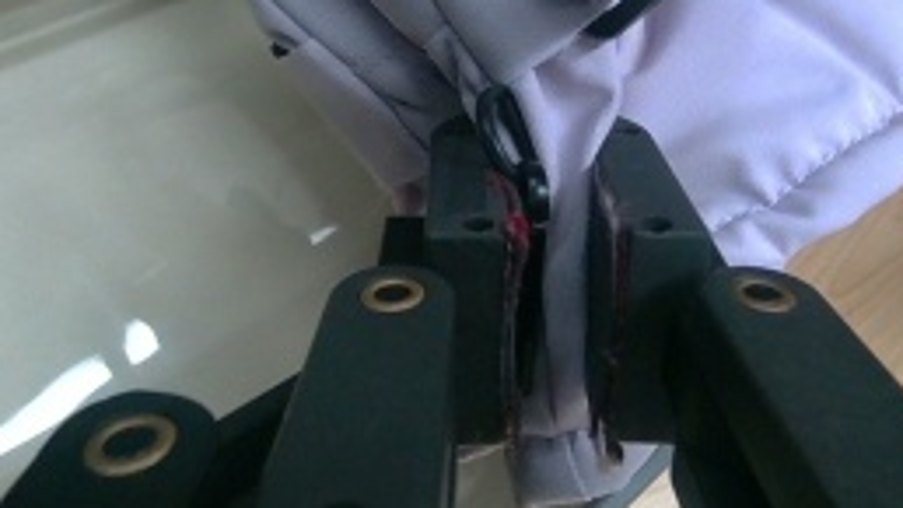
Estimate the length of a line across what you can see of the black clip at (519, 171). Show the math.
Physical size ≈ 1.8 cm
Edge pixels: (487, 89), (541, 226)
Size in the image = √((541 - 487)² + (226 - 89)²) = 147 px
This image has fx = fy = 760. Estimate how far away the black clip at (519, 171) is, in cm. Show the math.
Depth = focal length · physical size / size in the image = 760 · 1.8 / 147 = 9.3 cm
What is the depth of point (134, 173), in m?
0.263
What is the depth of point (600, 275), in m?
0.087
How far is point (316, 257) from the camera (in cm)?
26.1
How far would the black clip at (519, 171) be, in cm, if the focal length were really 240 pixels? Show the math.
Depth = focal length · physical size / size in the image = 240 · 1.8 / 147 = 2.9 cm
